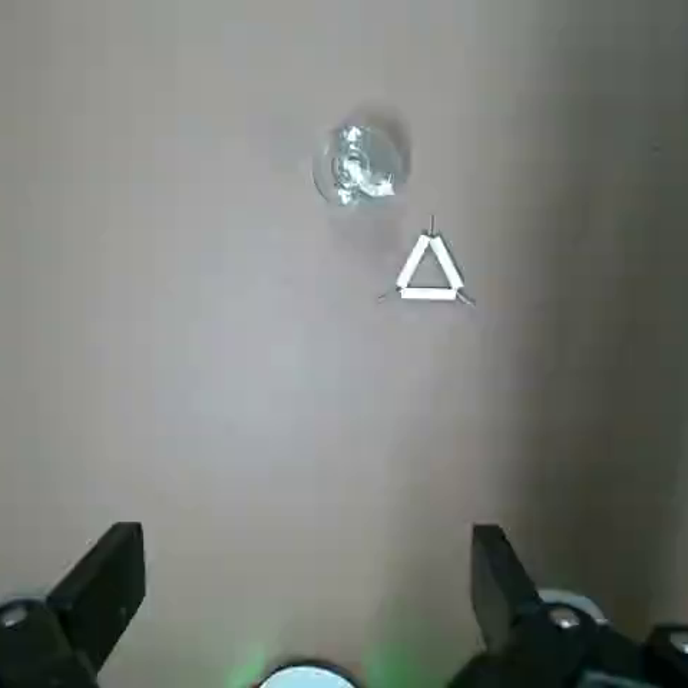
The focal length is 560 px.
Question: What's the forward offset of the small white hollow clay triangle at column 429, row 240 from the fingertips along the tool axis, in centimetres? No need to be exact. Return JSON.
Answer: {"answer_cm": 42}

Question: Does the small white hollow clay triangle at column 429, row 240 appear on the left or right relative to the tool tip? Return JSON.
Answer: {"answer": "right"}

